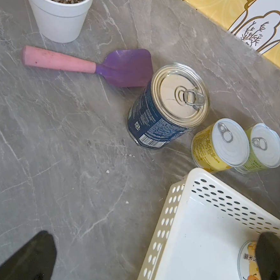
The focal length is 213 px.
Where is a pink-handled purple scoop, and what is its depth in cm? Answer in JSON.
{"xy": [90, 65], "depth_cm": 33.7}
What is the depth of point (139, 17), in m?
0.44
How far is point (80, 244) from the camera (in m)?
0.27
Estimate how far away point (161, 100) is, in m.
0.26
